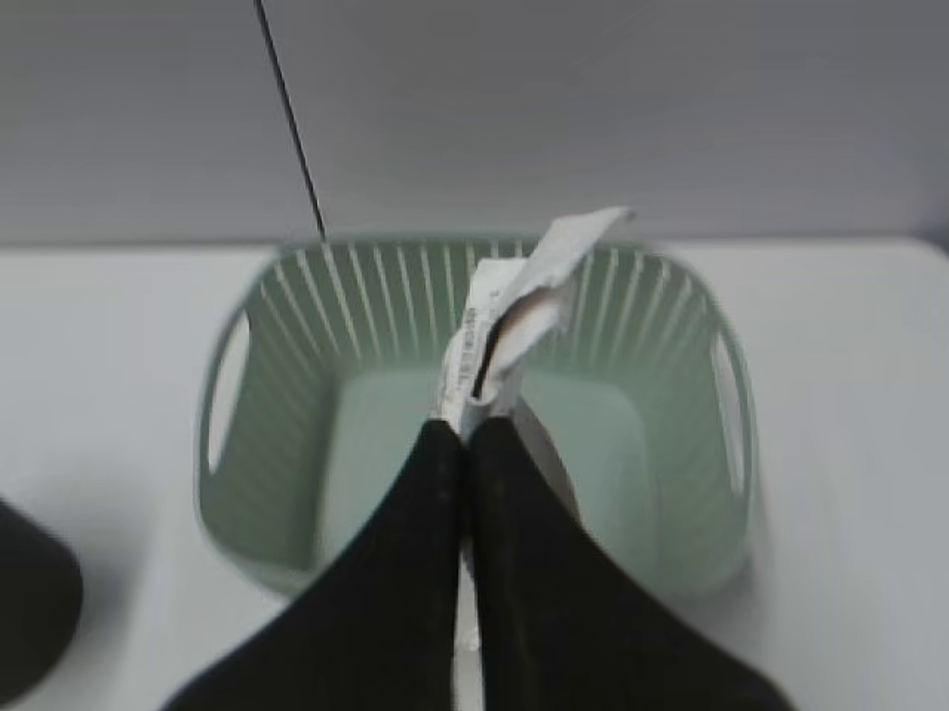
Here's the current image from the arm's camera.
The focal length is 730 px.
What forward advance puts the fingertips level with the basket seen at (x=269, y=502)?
About 0.145 metres.

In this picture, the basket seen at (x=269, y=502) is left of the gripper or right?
Left, as far as I can tell.

